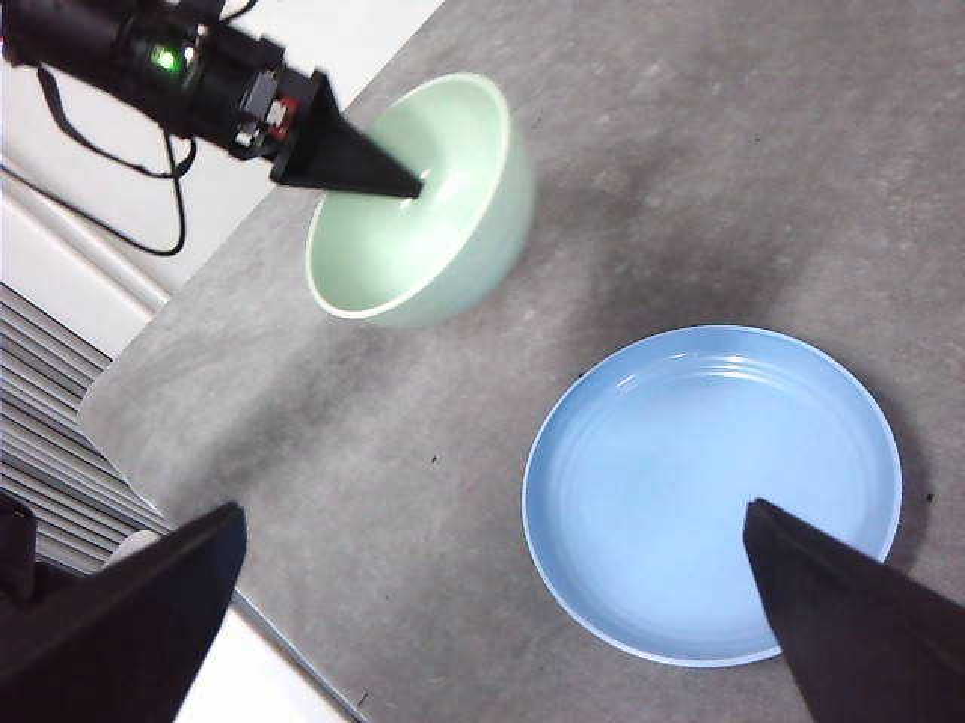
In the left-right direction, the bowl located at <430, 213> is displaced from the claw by 0.04 m to the left.
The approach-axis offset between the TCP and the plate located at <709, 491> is 0.22 m.
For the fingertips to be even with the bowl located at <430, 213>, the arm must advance 0.32 m.
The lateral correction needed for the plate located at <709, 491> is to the right.
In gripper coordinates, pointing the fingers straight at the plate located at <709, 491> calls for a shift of 0.12 m to the right and 0.13 m down.
